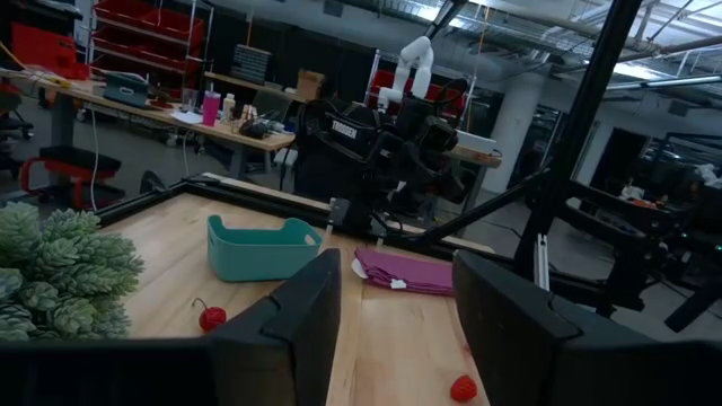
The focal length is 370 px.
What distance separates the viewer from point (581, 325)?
62 mm

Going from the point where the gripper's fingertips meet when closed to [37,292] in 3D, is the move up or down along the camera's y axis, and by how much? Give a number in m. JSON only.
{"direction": "down", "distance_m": 0.031}

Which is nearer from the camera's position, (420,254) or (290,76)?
(420,254)

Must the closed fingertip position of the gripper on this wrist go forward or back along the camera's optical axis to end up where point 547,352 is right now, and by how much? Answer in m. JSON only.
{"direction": "back", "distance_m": 0.049}

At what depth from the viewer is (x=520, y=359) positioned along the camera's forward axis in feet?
0.227

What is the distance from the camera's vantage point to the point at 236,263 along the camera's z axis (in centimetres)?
44.8

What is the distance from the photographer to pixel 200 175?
81.5cm

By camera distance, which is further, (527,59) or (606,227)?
(527,59)

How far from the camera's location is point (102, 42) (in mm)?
3364

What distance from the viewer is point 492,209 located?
739mm

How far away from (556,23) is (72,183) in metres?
4.556

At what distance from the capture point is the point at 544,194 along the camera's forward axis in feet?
2.405

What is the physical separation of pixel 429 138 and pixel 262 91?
3.205 metres

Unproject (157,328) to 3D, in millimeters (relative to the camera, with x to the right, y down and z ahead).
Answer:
(-204, 121, 358)

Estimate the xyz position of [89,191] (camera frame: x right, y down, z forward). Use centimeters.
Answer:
(-174.6, -9.7, 230.6)

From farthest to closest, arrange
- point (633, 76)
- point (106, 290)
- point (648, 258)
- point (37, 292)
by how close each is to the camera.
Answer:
point (633, 76)
point (648, 258)
point (106, 290)
point (37, 292)

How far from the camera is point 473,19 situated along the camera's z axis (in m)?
4.506

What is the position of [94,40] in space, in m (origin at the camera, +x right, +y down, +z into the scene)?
(-2.496, -1.542, 3.349)

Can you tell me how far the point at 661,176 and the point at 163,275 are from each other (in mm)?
5443

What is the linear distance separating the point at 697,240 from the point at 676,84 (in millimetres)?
4943

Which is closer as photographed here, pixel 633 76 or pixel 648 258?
pixel 648 258

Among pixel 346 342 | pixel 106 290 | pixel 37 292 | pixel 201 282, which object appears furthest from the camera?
pixel 201 282

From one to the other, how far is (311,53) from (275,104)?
3.042 ft

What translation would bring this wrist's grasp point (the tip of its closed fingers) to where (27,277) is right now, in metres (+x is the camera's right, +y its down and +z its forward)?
(-0.215, 0.025, 0.111)

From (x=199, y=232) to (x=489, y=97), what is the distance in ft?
15.634

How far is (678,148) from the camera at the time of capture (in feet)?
14.338

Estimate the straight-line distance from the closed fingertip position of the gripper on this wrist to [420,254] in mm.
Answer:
675
